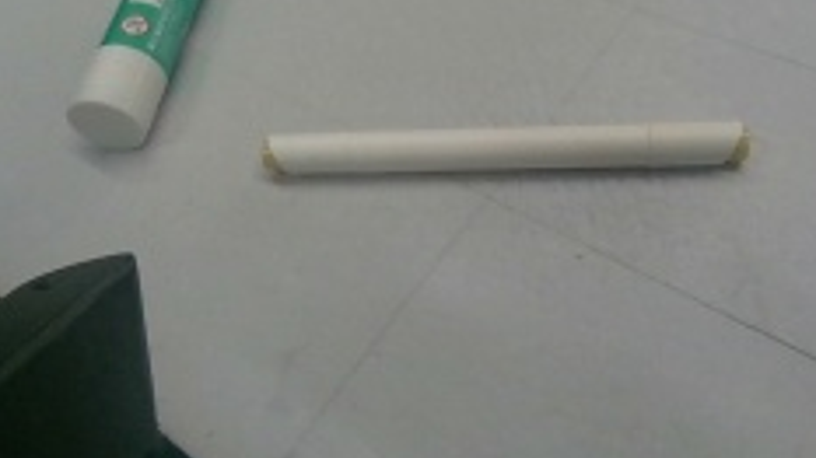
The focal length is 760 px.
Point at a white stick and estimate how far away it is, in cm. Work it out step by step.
Pixel: (642, 145)
Endpoints: (264, 154), (747, 143)
Size in the image = sqrt((747 - 264)**2 + (154 - 143)**2) = 483 px
Physical size ~ 14.5 cm
Depth = focal length * physical size / size in the image = 760 * 14.5 / 483 = 22.8 cm
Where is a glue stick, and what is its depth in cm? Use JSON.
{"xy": [113, 110], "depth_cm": 24.6}
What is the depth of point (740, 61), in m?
0.24
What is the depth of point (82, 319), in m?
0.08
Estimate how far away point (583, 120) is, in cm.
24.1
